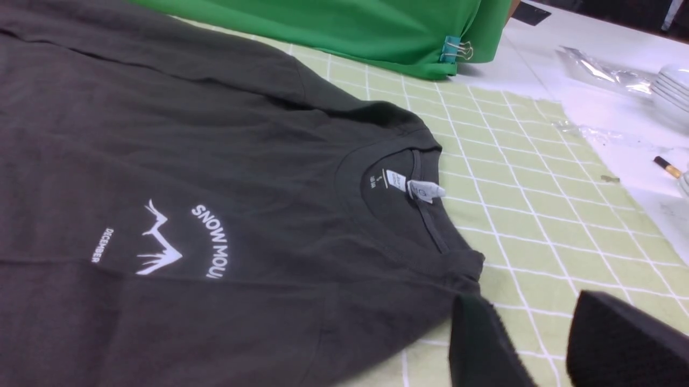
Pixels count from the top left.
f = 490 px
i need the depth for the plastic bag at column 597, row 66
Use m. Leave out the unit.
0.799

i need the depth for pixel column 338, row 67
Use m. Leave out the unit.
0.595

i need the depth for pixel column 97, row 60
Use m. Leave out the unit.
0.455

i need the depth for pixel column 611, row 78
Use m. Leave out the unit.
0.780

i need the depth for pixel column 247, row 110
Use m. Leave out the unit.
0.447

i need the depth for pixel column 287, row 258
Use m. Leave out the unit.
0.327

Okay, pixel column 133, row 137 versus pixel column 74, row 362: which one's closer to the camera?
pixel column 74, row 362

